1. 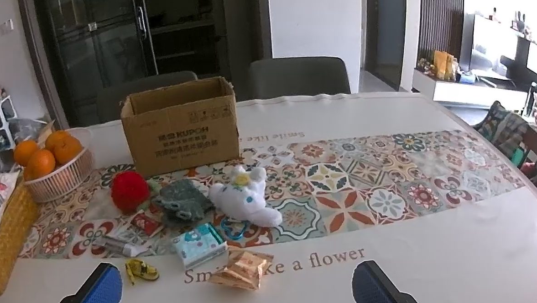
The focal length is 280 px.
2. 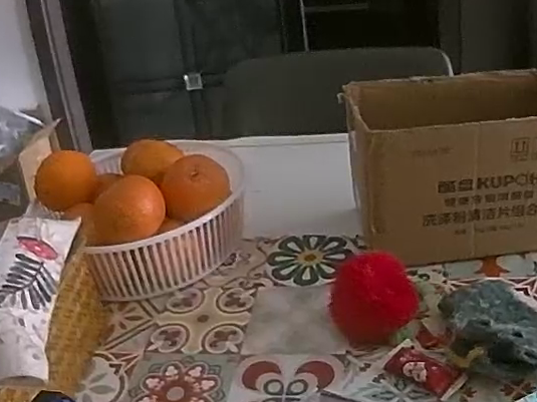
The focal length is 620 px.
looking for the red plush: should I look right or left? Right.
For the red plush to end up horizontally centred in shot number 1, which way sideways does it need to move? Right.
